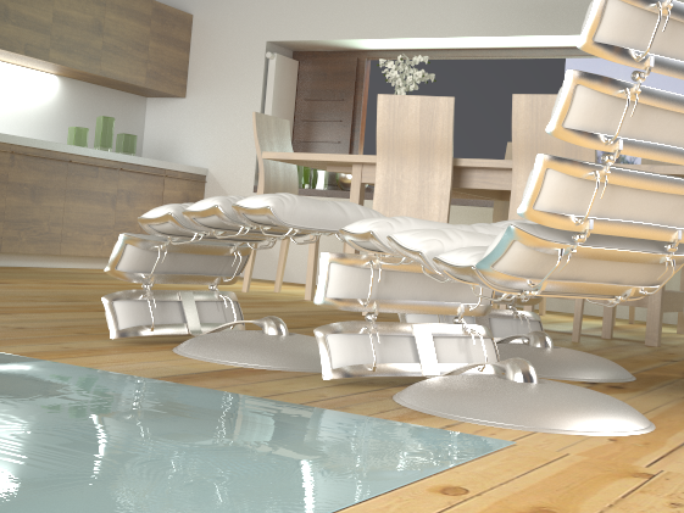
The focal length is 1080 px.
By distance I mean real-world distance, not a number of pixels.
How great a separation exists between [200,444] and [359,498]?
0.35 metres

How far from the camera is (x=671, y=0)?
192 centimetres

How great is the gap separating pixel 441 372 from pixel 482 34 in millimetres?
5036

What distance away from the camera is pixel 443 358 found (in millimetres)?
2631

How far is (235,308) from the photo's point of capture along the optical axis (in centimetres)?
331

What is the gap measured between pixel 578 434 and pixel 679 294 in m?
3.07

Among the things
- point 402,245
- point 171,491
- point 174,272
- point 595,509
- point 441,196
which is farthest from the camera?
point 441,196

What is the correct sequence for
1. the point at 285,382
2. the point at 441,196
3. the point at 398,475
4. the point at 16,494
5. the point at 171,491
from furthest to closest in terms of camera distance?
the point at 441,196 > the point at 285,382 > the point at 398,475 > the point at 171,491 > the point at 16,494

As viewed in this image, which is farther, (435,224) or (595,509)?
(435,224)

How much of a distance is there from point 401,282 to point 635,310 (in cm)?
450

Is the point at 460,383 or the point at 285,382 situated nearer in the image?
the point at 460,383

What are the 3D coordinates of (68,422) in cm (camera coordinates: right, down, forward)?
(-44, 27, 174)

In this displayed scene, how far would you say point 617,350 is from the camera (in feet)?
13.9

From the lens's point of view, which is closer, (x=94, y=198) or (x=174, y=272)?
(x=174, y=272)

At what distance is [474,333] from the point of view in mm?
2712

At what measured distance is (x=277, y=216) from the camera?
262 centimetres

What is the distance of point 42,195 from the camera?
6718 mm

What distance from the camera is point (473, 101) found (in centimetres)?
774

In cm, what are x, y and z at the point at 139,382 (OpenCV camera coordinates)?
(-42, 26, 225)

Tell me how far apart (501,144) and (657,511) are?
628 centimetres

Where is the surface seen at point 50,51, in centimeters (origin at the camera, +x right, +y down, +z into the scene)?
(-193, -135, 702)

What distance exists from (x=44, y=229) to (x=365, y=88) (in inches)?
106

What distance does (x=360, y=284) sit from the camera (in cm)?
251
